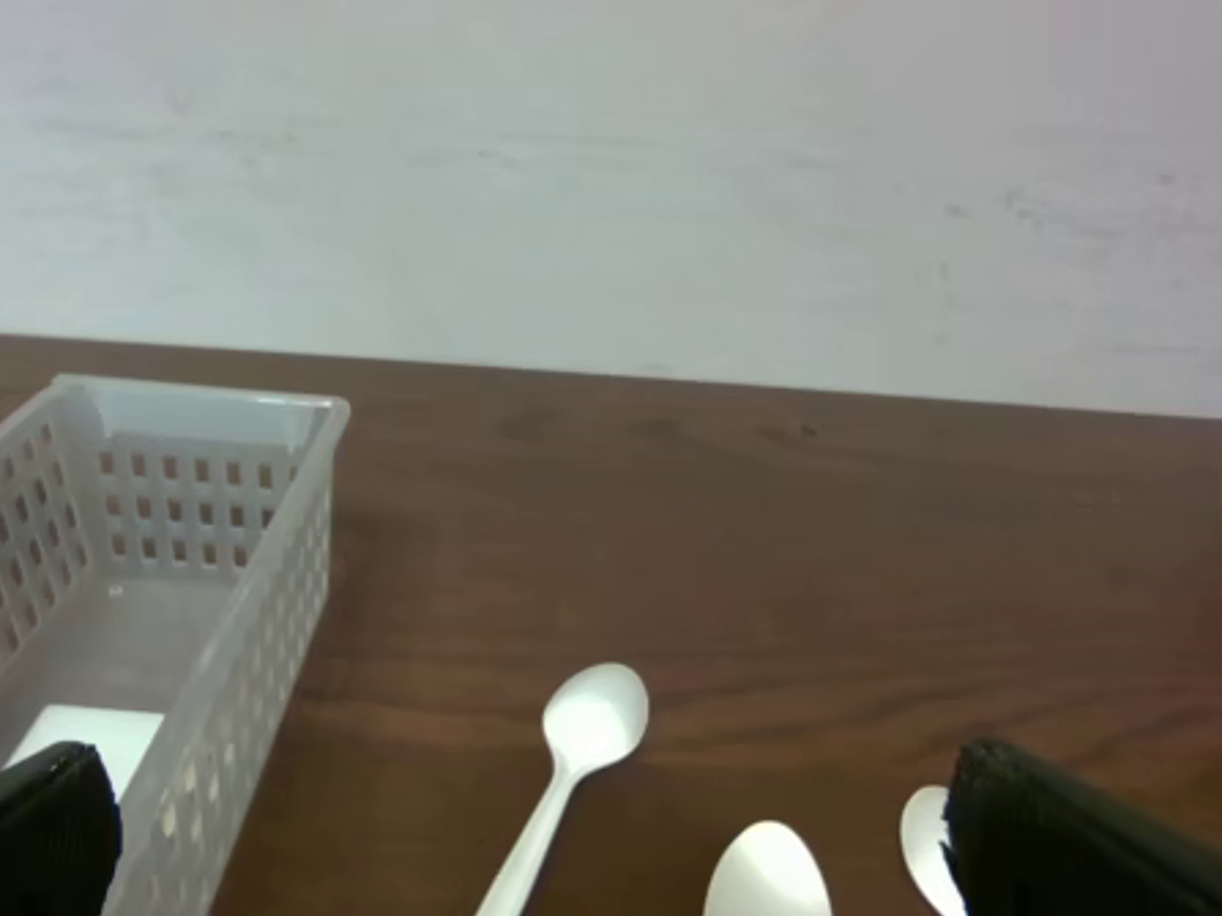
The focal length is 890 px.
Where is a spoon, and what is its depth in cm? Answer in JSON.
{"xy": [769, 906], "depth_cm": 26.7}
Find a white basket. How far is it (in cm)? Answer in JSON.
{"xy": [94, 575], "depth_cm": 38.5}
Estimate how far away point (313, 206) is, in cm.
56.6
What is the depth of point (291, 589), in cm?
31.0
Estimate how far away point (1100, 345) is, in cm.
60.4
